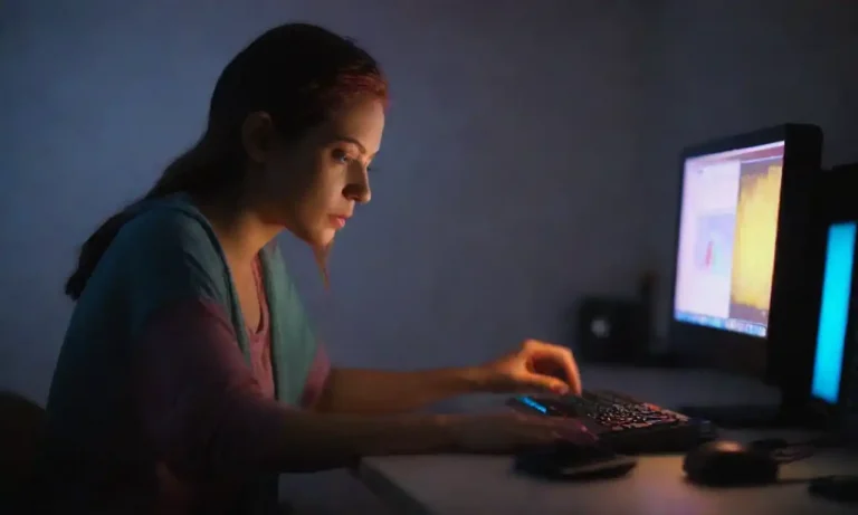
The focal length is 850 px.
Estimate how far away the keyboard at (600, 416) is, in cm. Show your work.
Endpoints: (517, 396), (685, 451)
Actual size: about 22.4 cm
Apparent size = sqrt((685 - 517)^2 + (451 - 396)^2) = 177 px
Depth = focal length * actual size / apparent size = 850 * 22.4 / 177 = 107.6 cm
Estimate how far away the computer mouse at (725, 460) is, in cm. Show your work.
Endpoints: (683, 463), (778, 463)
Actual size: about 10.3 cm
Apparent size = 778 - 683 = 95 px
Depth = focal length * actual size / apparent size = 850 * 10.3 / 95 = 92.2 cm
